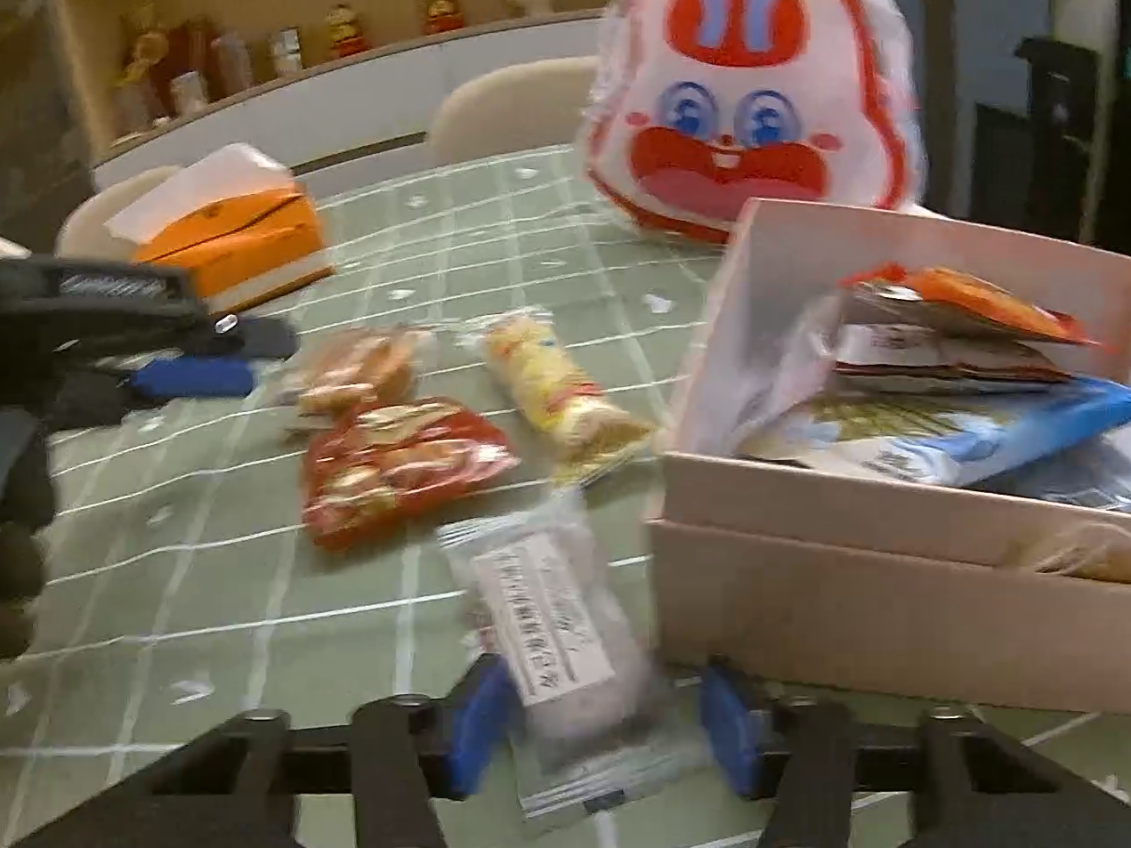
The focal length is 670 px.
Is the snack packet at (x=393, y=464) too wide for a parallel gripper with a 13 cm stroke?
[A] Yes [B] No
B
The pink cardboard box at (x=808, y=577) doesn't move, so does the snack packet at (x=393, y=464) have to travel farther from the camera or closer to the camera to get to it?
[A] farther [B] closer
B
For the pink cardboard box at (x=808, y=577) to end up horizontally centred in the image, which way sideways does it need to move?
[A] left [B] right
A
